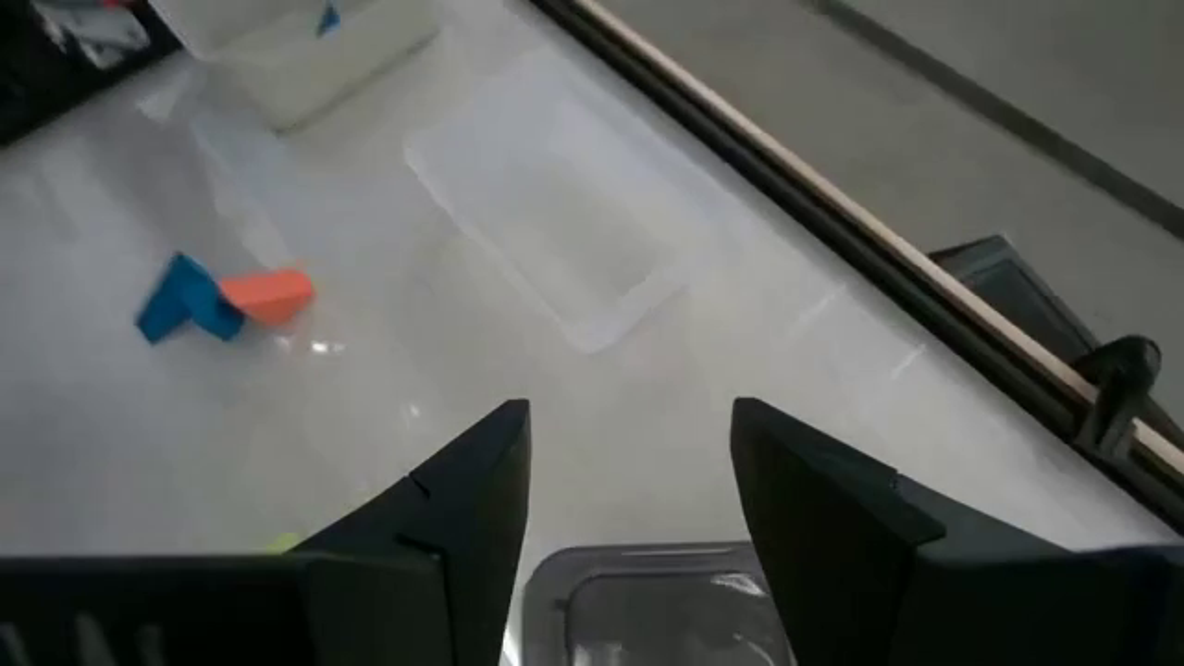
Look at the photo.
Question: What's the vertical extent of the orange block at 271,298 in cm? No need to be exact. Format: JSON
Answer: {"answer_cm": 4}

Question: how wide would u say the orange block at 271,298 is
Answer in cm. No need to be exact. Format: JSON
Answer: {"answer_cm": 4}

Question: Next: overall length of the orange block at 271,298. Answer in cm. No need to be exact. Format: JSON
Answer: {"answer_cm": 5}

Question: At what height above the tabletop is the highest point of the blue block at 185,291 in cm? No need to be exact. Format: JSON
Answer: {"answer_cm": 3}

